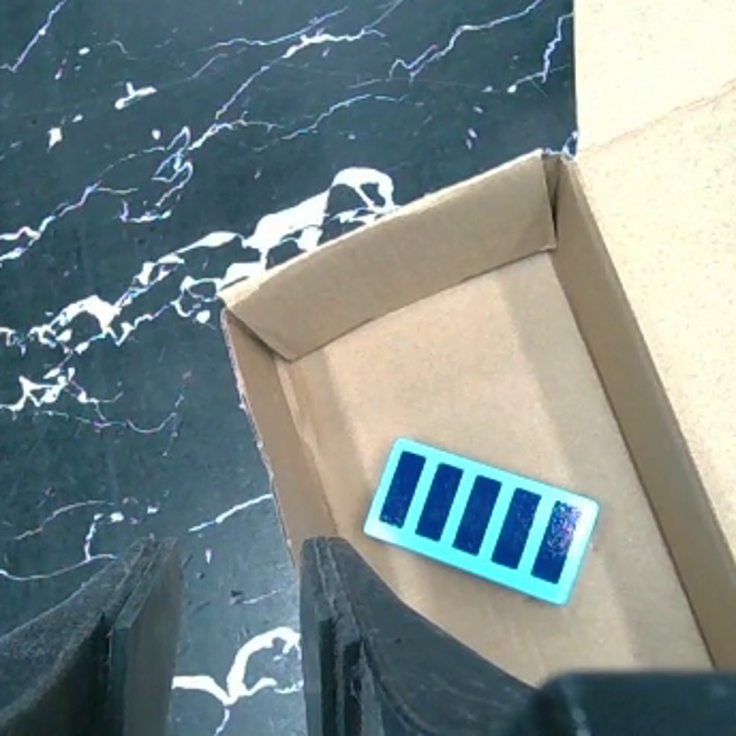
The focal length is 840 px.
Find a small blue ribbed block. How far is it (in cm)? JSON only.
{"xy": [514, 529], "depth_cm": 22.5}
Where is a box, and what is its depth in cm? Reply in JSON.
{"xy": [694, 326], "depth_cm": 18.2}
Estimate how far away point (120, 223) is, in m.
0.299
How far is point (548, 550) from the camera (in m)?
0.221
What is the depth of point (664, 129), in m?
0.188
